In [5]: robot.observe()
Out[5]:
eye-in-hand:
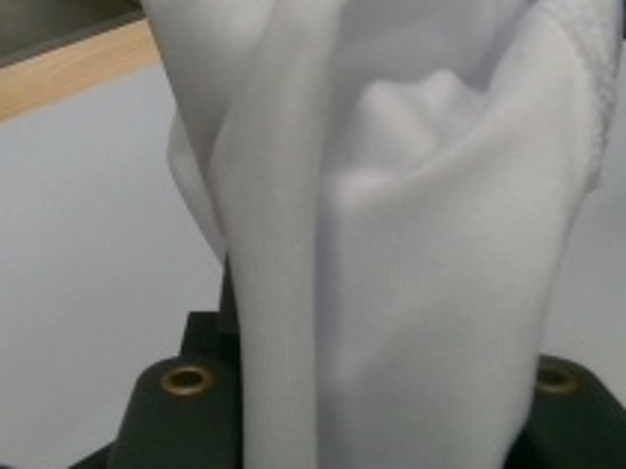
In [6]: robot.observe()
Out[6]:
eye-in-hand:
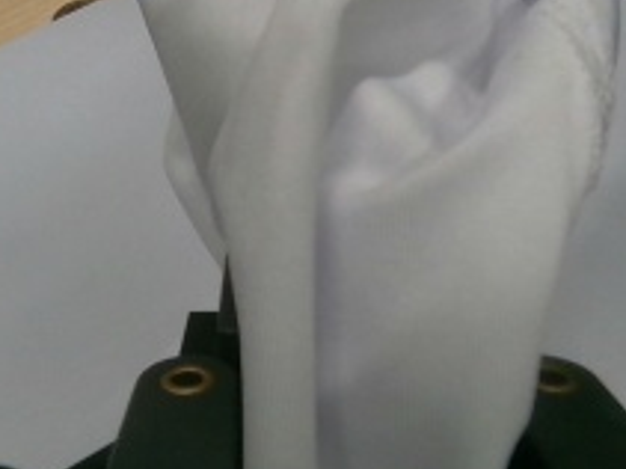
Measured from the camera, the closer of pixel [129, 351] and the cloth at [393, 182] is the cloth at [393, 182].
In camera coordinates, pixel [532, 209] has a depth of 3 in.
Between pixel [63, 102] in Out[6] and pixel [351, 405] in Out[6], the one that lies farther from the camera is pixel [63, 102] in Out[6].
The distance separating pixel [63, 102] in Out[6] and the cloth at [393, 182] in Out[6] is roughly 12 in.
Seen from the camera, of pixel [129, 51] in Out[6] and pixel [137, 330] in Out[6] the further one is pixel [129, 51] in Out[6].
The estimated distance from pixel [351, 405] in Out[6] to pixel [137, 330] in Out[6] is 8 in.
